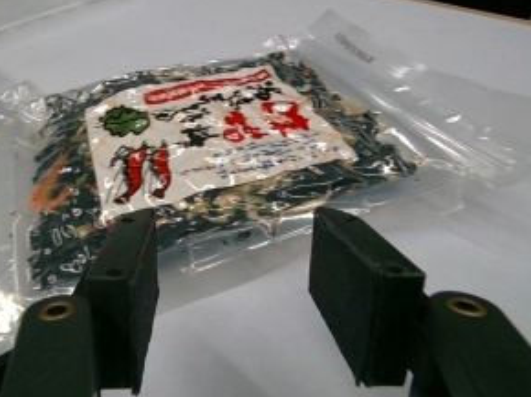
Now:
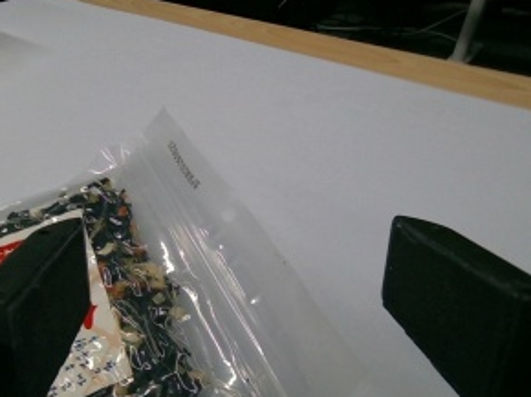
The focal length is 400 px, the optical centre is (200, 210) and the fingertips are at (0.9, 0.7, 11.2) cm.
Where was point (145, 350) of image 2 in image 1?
[362, 144]
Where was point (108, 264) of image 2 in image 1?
[313, 95]
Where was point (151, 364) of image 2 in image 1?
[371, 152]
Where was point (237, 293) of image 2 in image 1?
[430, 118]
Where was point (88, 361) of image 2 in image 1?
[317, 145]
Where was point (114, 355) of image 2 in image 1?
[338, 144]
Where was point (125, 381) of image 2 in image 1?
[351, 159]
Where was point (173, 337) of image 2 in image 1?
[383, 139]
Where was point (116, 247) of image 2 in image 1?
[313, 88]
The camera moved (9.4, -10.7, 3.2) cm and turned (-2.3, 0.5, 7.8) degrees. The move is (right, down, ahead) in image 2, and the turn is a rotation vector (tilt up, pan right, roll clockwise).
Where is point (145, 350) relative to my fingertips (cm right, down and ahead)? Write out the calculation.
Match in image 1: (362, 144)
Lens distortion: small
Corrected for the turn = (362, 144) rotated by (2.3, -0.5, -7.8) degrees = (348, 106)
Parallax in y = 106 - 350 = -244 px
Pixels from centre = 106 - 210 = -104 px
Depth = (focal length * move down - pixels from centre * move ahead) / parallax = (400 * (-10.7) - (-104) * 3.2) / (-244) = (-4280 - (-332.8)) / (-244) = -3947.2 / (-244) = 16.2 cm
Right of the camera = (x - centre x) * depth / focal length = (145 - 200) * 16.2 / 400 = -2.2 cm
Down from the camera = (y - centre y) * depth / focal length = (350 - 210) * 16.2 / 400 = 5.7 cm
From the fingertips = (right, down, depth) - fingertips = (-2.2, 5.7, 16.2) - (0.9, 0.7, 11.2) = (-3.1, 5.0, 5.0) cm
Would the fingertips close on that exact spot? no
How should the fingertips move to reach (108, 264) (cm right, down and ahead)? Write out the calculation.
Match in image 1: (313, 95)
Lens distortion: small
Corrected for the turn = (313, 95) rotated by (2.3, -0.5, -7.8) degrees = (293, 63)
Parallax in y = 63 - 264 = -201 px
Pixels from centre = 63 - 210 = -147 px
Depth = (focal length * move down - pixels from centre * move ahead) / parallax = (400 * (-10.7) - (-147) * 3.2) / (-201) = (-4280 - (-470.4)) / (-201) = -3809.6 / (-201) = 19.0 cm
Right of the camera = (x - centre x) * depth / focal length = (108 - 200) * 19.0 / 400 = -4.4 cm
Down from the camera = (y - centre y) * depth / focal length = (264 - 210) * 19.0 / 400 = 2.6 cm
From the fingertips = (right, down, depth) - fingertips = (-4.4, 2.6, 19.0) - (0.9, 0.7, 11.2) = (-5.3, 1.9, 7.8) cm
Would the fingertips close on that exact spot? no
